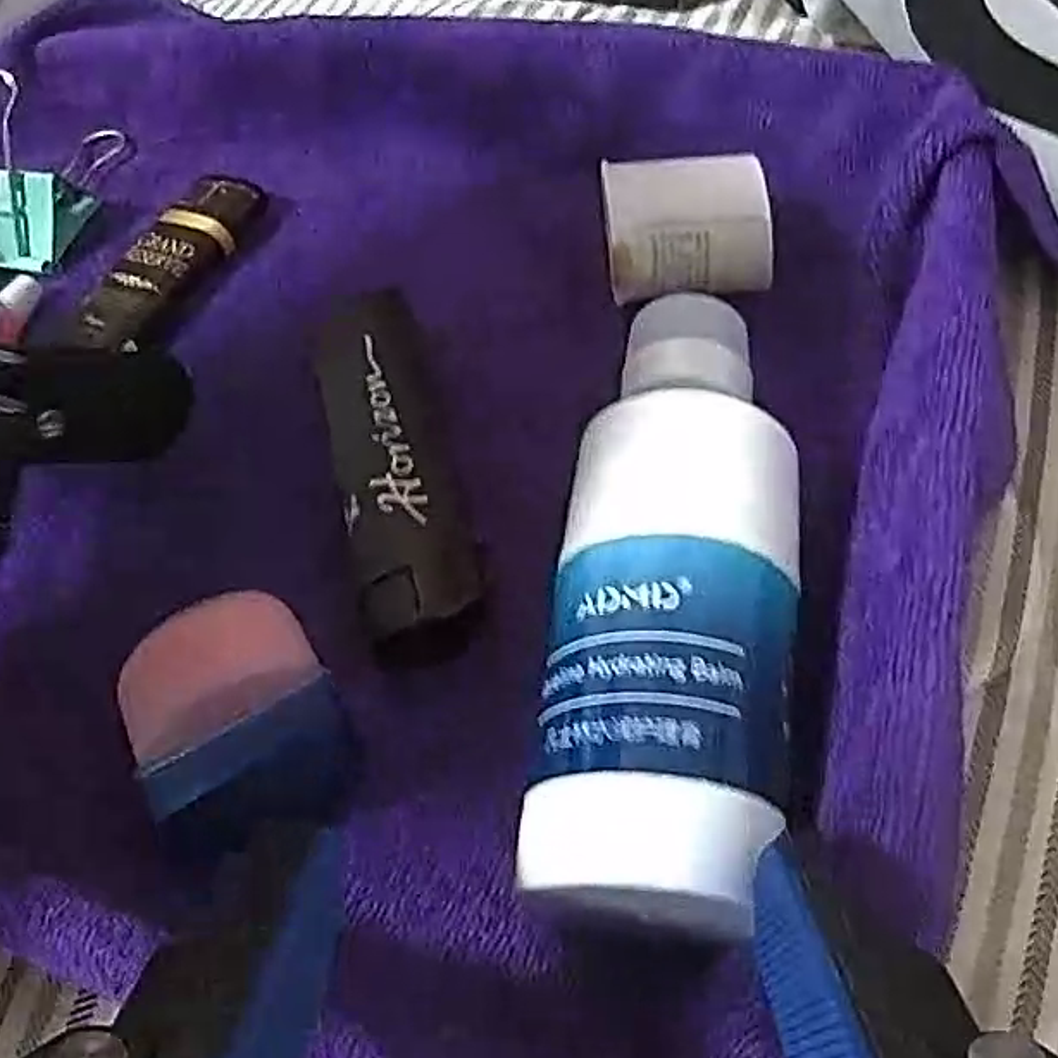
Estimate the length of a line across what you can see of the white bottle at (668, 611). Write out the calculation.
Real span ≈ 3.3 cm
Edge pixels: (555, 595), (794, 630)
Span in the image = √((794 - 555)² + (630 - 595)²) = 242 px
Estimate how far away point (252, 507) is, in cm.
20.0
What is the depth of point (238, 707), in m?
0.156
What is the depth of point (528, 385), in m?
0.206
